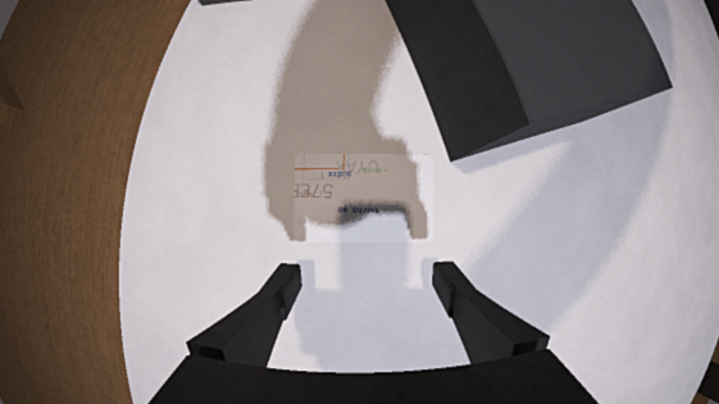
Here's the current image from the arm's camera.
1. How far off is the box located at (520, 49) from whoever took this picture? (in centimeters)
8.5 cm.
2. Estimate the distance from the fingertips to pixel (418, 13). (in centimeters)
14.2 cm.
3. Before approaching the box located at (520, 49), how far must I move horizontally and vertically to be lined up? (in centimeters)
Right by 5.5 cm / up by 9.6 cm.
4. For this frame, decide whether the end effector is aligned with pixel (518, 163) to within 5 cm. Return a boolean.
False
